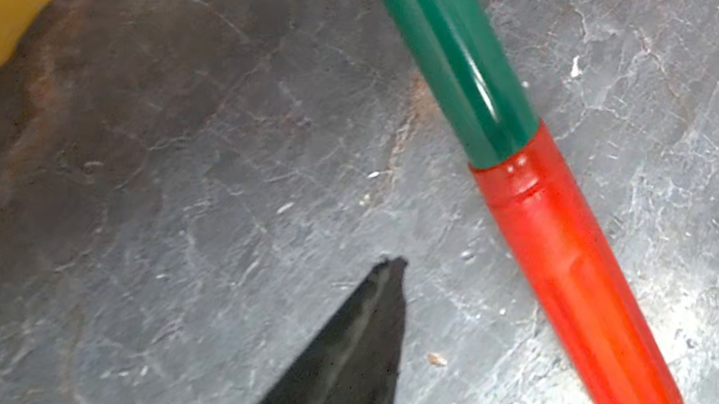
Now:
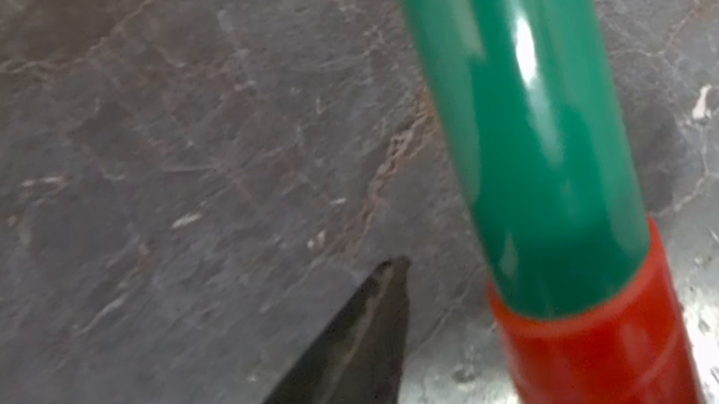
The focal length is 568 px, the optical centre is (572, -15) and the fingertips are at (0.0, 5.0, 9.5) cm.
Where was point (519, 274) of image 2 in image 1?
[481, 149]
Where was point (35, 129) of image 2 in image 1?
[184, 176]
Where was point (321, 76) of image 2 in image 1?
[348, 105]
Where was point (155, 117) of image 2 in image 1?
[254, 153]
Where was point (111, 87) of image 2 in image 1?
[224, 142]
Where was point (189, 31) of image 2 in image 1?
[264, 98]
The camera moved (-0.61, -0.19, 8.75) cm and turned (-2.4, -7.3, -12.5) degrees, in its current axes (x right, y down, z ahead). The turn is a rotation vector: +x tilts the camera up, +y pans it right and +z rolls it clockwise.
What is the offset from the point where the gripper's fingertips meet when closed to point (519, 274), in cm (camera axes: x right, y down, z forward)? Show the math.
Same point in image 1: (481, 149)
Lens distortion: small
Without the rotation = (481, 149) rotated by (2.4, 7.3, 12.5) degrees = (524, 106)
Disparity in y = 106 - 274 = -168 px
Pixels from centre = 106 - (-15) = 121 px
Depth = (focal length * move down - pixels from centre * move ahead) / disparity = (568 * (-0.19) - 121 * 8.75) / (-168) = (-107.92 - 1058.75) / (-168) = -1166.67 / (-168) = 6.9 cm
Right of the camera ~ -0.6 cm
Down from the camera ~ 3.3 cm
Offset = (right, down, depth) - fingertips = (-0.6, 3.3, 6.9) - (0.0, 5.0, 9.5) = (-0.6, -1.7, -2.6) cm
Between the fingers? no
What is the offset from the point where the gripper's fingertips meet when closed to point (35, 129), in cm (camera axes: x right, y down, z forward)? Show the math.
Same point in image 1: (184, 176)
Lens distortion: small
Without the rotation = (184, 176) rotated by (2.4, 7.3, 12.5) degrees = (259, 64)
Disparity in x = 259 - 35 = 224 px
Pixels from centre = 259 - 572 = -313 px
Depth = (focal length * move right - pixels from centre * move ahead) / disparity = (568 * (-0.61) - (-313) * 8.75) / 224 = (-346.48 - (-2738.75)) / 224 = 2392.27 / 224 = 10.7 cm
Right of the camera = (x - centre x) * depth / focal length = (35 - 572) * 10.7 / 568 = -10.1 cm
Down from the camera = (y - centre y) * depth / focal length = (129 - (-15)) * 10.7 / 568 = 2.7 cm
Offset = (right, down, depth) - fingertips = (-10.1, 2.7, 10.7) - (0.0, 5.0, 9.5) = (-10.1, -2.3, 1.2) cm
Between the fingers? no
